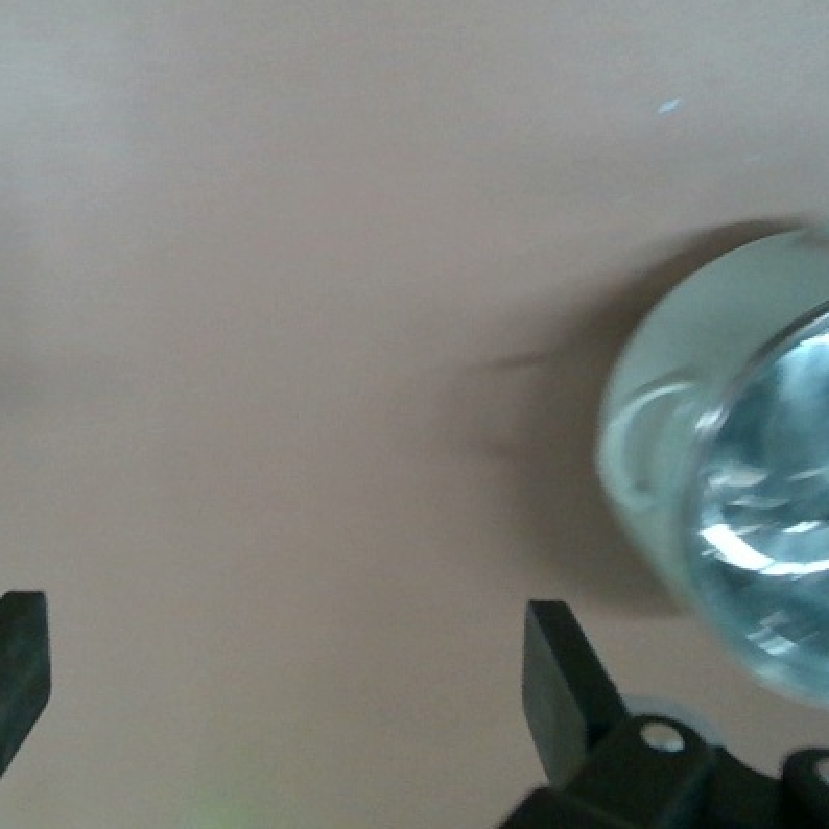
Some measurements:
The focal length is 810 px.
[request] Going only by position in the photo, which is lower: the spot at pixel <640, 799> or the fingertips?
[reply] the spot at pixel <640, 799>
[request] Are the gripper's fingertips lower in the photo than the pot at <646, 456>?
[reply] yes
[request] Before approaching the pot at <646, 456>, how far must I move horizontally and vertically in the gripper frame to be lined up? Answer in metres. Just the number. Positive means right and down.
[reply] (+0.174, +0.025)
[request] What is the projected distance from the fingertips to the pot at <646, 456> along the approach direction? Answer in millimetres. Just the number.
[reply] 265
